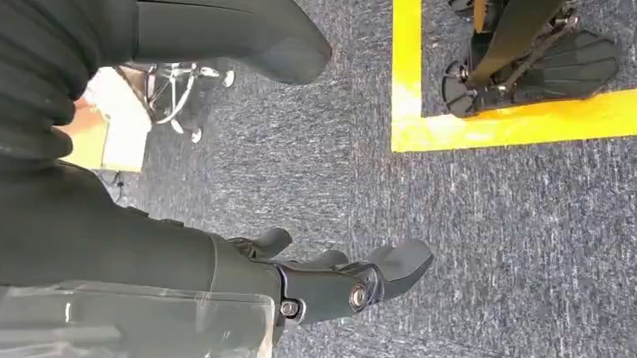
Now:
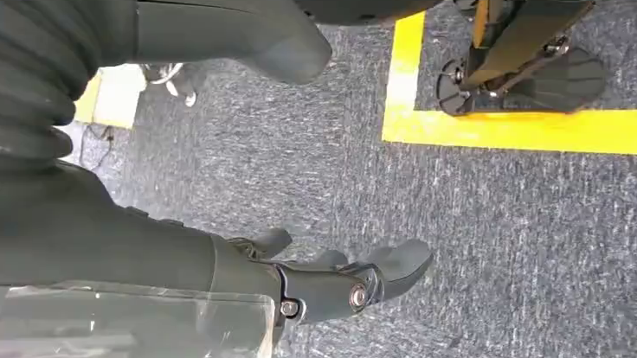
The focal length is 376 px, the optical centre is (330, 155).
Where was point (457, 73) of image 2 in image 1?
[461, 71]
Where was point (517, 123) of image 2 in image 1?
[531, 116]
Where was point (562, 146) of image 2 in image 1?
[583, 134]
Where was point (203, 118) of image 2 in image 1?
[210, 152]
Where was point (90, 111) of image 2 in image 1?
[99, 158]
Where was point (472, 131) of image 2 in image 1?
[485, 130]
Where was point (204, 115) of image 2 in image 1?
[211, 149]
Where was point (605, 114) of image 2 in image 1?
[624, 94]
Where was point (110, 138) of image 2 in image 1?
[120, 184]
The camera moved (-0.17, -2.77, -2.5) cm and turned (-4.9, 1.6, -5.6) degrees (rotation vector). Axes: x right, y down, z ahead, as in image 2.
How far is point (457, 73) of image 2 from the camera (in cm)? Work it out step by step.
Match in image 1: (461, 71)
Lens distortion: small
Corrected for the turn = (461, 71) rotated by (4.9, -1.6, 5.6) degrees = (461, 51)
Shift in y = 51 - 73 = -22 px
Pixels from centre = 51 - 155 = -104 px
Depth = (focal length * move down - pixels from centre * move ahead) / shift = (376 * (-2.77) - (-104) * (-2.5)) / (-22) = (-1041.52 - 260) / (-22) = -1301.52 / (-22) = 59.2 cm
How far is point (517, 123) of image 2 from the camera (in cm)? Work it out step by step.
Match in image 1: (531, 116)
Lens distortion: small
Corrected for the turn = (531, 116) rotated by (4.9, -1.6, 5.6) degrees = (524, 103)
Shift in y = 103 - 123 = -20 px
Pixels from centre = 103 - 155 = -52 px
Depth = (focal length * move down - pixels from centre * move ahead) / shift = (376 * (-2.77) - (-52) * (-2.5)) / (-20) = (-1041.52 - 130) / (-20) = -1171.52 / (-20) = 58.6 cm
